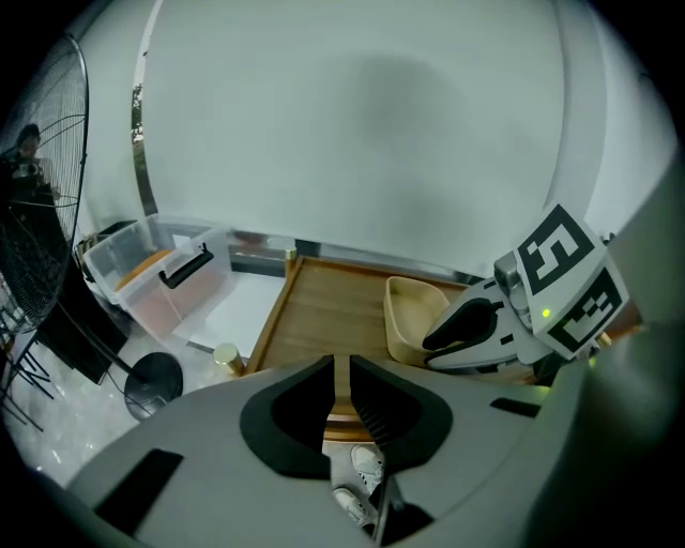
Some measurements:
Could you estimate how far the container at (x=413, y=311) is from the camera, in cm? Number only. 29.2
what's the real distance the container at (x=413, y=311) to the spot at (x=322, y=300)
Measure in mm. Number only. 174
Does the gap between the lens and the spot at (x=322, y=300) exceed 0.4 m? no
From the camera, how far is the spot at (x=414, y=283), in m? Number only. 0.313
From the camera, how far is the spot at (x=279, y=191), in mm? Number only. 455
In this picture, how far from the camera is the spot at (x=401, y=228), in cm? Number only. 49.4
